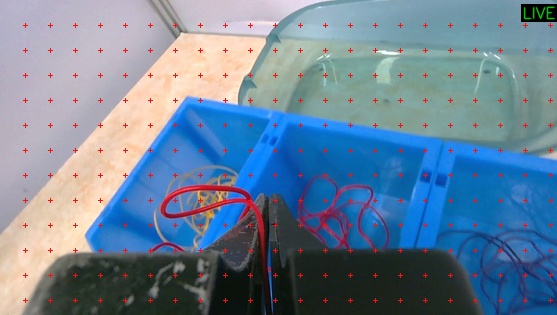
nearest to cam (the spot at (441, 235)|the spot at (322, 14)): The spot at (441, 235)
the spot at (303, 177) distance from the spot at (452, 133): 19.2 cm
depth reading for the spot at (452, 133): 34.9 cm
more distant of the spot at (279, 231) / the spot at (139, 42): The spot at (139, 42)
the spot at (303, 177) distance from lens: 35.6 cm
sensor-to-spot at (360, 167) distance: 30.1 cm
